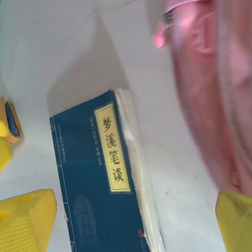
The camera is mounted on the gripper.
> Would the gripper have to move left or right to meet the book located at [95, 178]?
left
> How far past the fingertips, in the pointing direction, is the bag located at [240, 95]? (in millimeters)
63 mm
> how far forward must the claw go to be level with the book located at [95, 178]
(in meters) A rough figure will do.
0.12 m
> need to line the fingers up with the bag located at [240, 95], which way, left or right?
right
